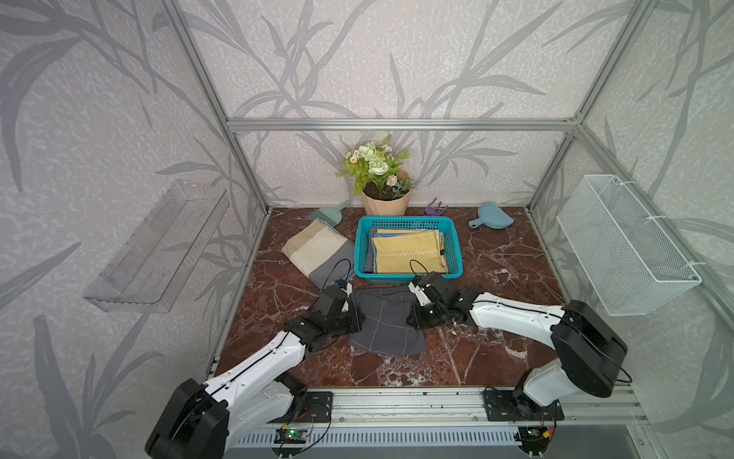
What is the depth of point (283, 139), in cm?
102.4
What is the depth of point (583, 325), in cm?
49.3
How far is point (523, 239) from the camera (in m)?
1.127
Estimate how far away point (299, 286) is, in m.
0.989
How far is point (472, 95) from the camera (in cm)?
91.3
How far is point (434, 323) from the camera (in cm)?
75.0
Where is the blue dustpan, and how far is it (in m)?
(490, 214), 1.202 m
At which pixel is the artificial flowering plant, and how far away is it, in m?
(373, 168), 0.914 m
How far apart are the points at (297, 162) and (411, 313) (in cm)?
72.1
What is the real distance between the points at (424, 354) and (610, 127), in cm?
88.5
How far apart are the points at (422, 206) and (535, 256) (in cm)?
48.4
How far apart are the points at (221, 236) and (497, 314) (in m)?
0.903
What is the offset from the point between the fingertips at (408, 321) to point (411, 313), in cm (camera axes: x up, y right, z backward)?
3.5, 0.8, 3.6
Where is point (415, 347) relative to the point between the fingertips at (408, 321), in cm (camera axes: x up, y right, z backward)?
-5.6, 1.7, 5.0
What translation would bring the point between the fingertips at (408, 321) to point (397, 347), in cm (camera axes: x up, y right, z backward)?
-6.0, -3.4, 4.1
